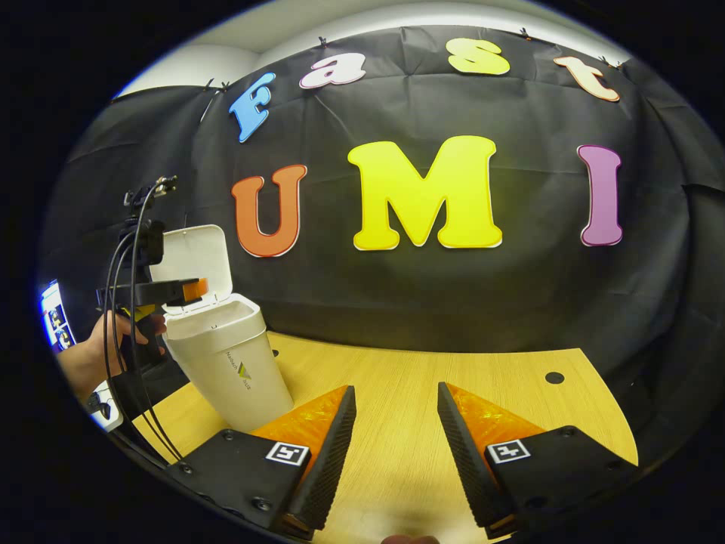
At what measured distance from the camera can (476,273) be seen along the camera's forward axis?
49.7 centimetres

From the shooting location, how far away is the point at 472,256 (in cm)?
48.7

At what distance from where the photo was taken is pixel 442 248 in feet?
1.66

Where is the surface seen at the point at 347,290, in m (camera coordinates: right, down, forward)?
(-0.042, 0.055, 0.638)

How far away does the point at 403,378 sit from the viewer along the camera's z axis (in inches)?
21.99

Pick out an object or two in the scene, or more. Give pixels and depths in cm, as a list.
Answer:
- counter (439,373): 55.3 cm
- bin (230,363): 35.1 cm

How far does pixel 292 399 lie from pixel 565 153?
93.3cm

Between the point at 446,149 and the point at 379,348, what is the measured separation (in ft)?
2.10

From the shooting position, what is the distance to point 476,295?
0.52 meters

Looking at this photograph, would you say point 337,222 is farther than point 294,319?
No

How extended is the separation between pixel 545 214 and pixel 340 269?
1.688ft

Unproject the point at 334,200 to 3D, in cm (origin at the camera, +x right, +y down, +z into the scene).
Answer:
(-7.3, -19.6, 56.3)

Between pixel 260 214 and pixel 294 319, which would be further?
pixel 294 319

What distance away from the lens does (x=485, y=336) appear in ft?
1.84

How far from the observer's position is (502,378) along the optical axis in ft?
1.57

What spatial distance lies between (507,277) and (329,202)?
0.47m

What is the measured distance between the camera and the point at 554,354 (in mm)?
499

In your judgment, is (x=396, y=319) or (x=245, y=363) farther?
(x=396, y=319)
